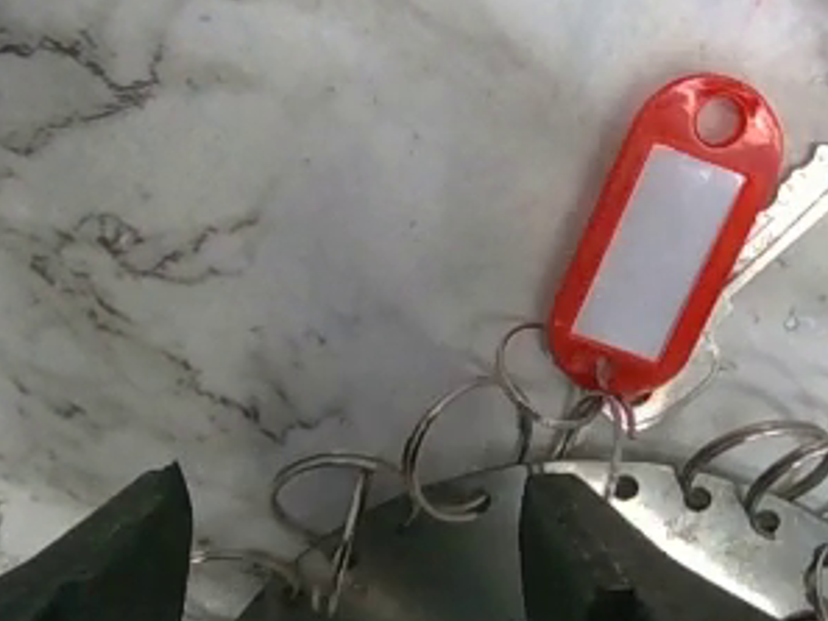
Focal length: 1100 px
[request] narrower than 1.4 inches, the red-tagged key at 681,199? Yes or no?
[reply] yes
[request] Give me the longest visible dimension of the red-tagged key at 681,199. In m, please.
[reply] Around 0.049 metres long.
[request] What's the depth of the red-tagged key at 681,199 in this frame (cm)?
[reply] Approximately 15.7 centimetres.
